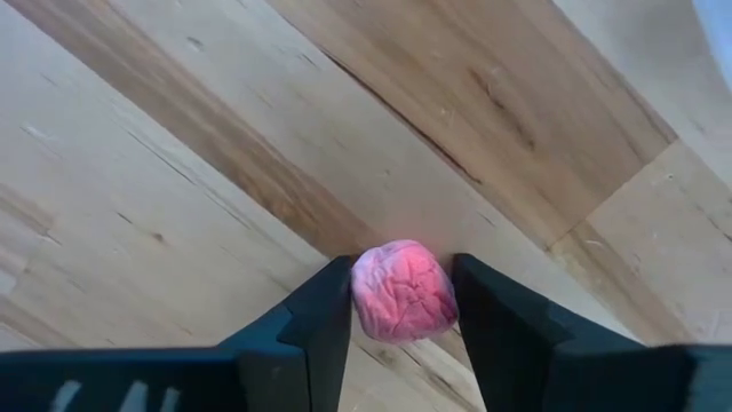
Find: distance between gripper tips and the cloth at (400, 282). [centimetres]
About 2.0 centimetres
